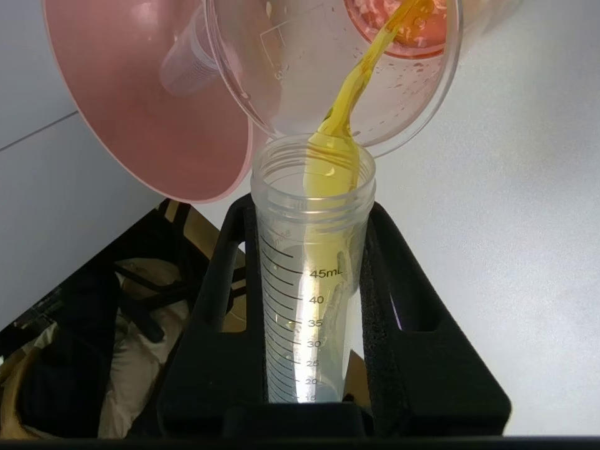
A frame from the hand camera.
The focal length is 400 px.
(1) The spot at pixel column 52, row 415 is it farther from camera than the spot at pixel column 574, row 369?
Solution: Yes
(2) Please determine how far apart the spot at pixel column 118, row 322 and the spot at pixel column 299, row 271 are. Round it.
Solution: 36 in
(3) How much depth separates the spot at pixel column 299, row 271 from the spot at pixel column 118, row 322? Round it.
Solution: 31 in
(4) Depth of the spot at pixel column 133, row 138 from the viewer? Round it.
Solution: 11 in
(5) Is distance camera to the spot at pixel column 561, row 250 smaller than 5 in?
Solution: No
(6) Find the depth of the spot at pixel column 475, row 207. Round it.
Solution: 10 in
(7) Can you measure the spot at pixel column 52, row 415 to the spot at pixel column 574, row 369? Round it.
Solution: 35 in
